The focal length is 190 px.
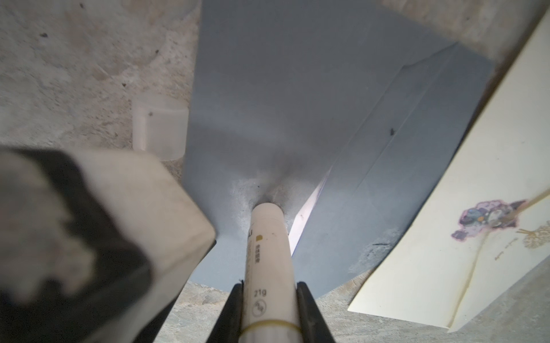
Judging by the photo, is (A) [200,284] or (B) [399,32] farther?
(A) [200,284]

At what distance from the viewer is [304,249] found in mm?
155

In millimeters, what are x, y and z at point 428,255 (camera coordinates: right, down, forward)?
(125, 50, 146)

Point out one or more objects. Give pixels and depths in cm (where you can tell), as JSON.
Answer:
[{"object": "glue stick", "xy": [268, 237], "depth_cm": 9.9}, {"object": "clear cap", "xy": [160, 131]}, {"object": "grey-blue envelope", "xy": [268, 103], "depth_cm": 10.4}, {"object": "letter", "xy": [431, 252], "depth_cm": 14.4}]

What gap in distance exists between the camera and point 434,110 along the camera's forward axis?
0.10m

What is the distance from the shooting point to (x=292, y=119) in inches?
4.22

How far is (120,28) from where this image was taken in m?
0.09

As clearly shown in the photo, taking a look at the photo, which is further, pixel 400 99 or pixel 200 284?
pixel 200 284

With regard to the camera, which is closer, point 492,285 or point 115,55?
point 115,55

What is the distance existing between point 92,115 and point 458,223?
0.24m

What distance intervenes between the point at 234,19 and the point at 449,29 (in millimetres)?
95

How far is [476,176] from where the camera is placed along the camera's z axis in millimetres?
113

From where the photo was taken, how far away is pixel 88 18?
92mm

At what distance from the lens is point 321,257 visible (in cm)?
15.8

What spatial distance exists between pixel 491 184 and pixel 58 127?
26.6 centimetres

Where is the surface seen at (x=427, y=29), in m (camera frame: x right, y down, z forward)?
(0.071, -0.064, 0.085)

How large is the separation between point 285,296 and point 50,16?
0.16 metres

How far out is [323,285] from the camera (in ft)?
0.57
